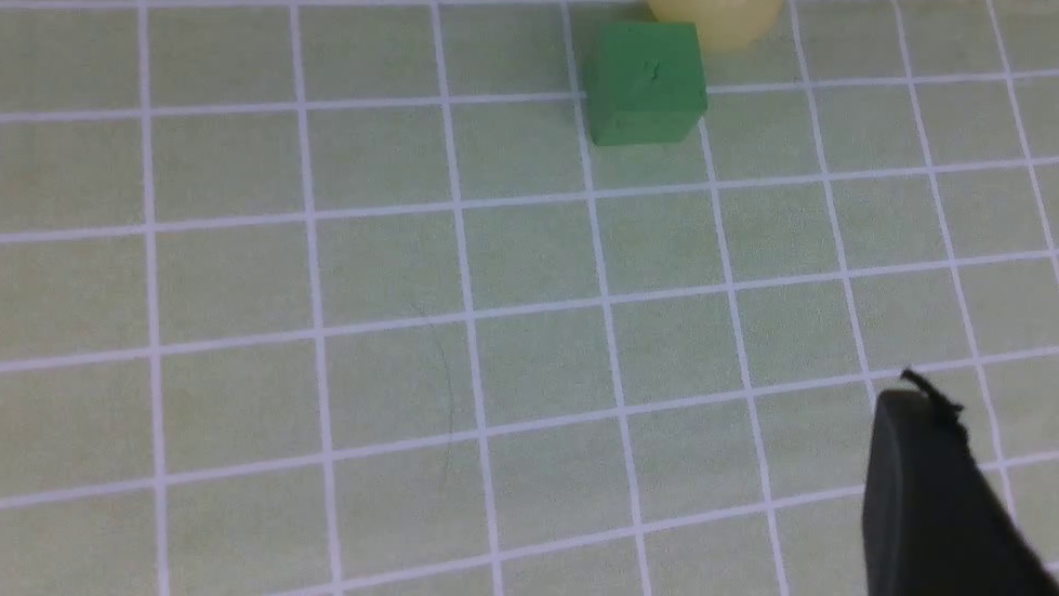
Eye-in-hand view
width of the green cube at 645,81 in scene: 4 centimetres.
depth reading for the green cube at 645,81: 34 centimetres.
